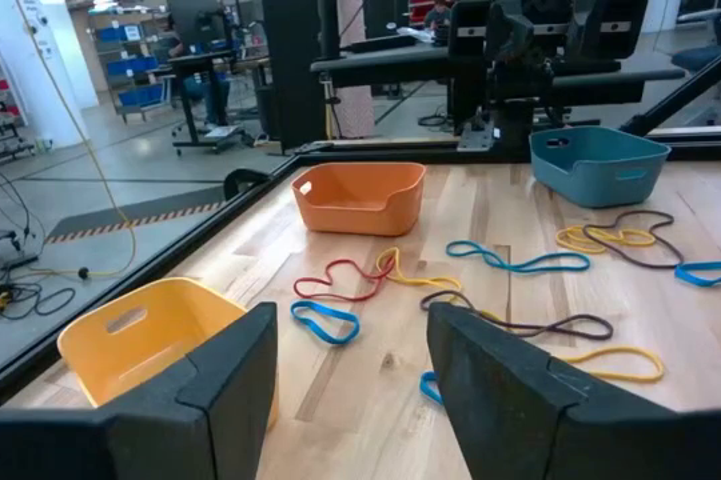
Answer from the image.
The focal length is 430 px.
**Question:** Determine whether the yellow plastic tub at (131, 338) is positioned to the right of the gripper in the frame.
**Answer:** nope

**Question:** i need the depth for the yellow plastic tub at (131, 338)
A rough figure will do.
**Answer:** 0.34 metres

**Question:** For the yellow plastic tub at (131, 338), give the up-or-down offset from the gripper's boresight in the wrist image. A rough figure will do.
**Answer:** down 0.13 metres

